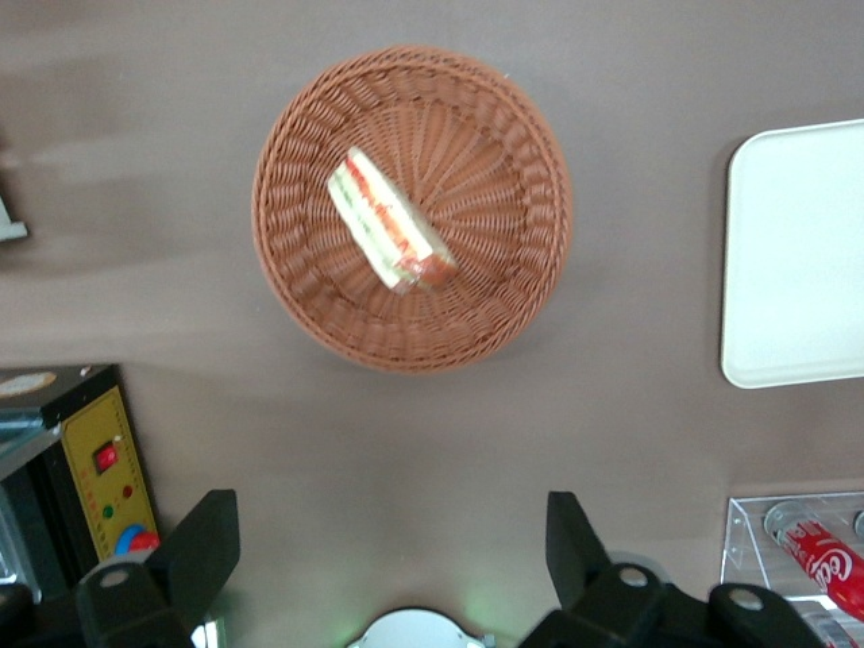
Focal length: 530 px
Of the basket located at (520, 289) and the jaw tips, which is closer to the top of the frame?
the basket located at (520, 289)

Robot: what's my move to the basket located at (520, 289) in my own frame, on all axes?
9.6 cm to the right / 3.4 cm up / 35.6 cm forward

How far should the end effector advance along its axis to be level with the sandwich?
around 28.7 cm

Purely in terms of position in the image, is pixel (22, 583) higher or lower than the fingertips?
lower

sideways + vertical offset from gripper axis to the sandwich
2.4 cm to the left / 9.5 cm up

